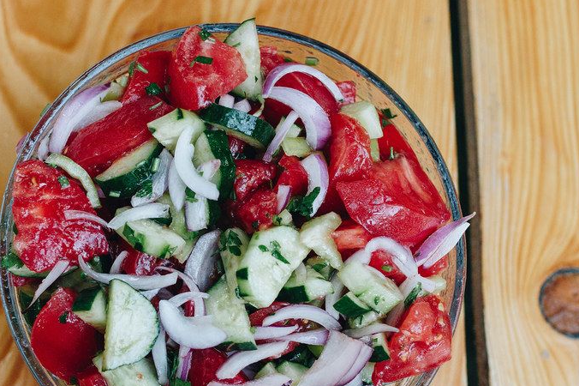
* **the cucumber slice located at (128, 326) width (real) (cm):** 2.0
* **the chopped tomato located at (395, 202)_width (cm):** 3.2
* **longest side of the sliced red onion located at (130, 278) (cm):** 3.8
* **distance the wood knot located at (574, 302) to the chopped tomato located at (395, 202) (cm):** 15.9
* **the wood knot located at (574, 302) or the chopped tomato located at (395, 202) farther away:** wood knot
